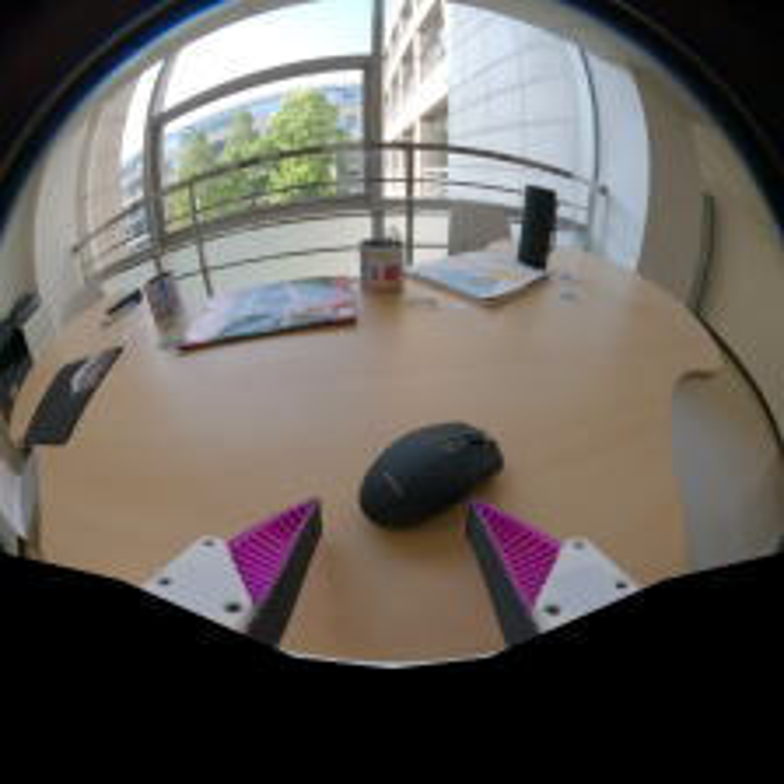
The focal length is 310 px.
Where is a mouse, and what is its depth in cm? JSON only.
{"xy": [421, 474], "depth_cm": 18.8}
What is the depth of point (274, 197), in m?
1.431
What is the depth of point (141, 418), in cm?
26.6
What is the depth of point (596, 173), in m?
1.314
